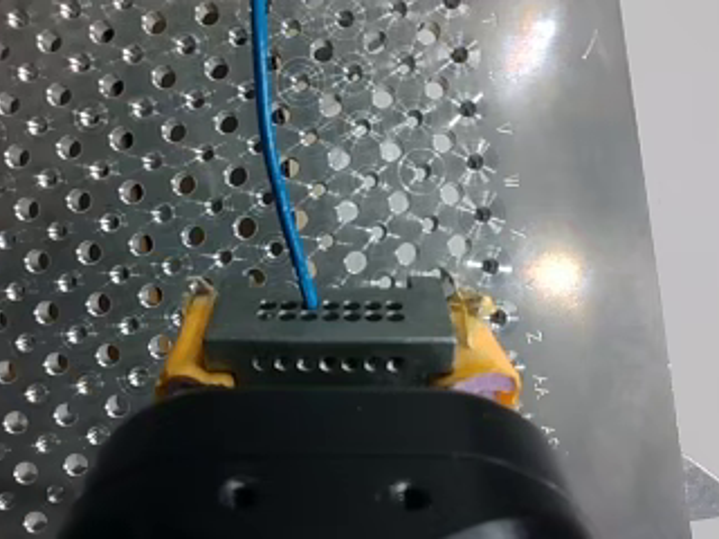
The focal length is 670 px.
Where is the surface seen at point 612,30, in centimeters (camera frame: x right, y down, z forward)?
(10.2, -9.7, 28.2)

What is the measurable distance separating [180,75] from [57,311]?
0.344 ft

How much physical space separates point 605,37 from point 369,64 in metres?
0.097

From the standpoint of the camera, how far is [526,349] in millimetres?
279

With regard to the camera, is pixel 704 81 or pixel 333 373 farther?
pixel 704 81

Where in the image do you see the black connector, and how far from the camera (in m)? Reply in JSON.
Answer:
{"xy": [326, 337], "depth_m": 0.113}

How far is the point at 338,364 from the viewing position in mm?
115

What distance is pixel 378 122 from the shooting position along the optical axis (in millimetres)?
275

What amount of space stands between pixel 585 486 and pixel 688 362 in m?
0.069

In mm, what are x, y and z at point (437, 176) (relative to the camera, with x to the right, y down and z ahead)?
(32, -38, 279)

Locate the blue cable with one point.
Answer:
[272,158]

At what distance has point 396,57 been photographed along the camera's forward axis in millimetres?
276

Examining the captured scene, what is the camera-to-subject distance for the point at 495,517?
7.1 centimetres

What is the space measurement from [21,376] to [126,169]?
93 mm

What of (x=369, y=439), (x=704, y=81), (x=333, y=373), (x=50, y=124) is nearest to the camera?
(x=369, y=439)

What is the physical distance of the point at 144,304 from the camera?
0.863ft

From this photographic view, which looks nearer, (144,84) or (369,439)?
(369,439)

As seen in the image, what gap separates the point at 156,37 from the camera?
10.22 inches

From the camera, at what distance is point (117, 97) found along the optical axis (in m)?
0.259
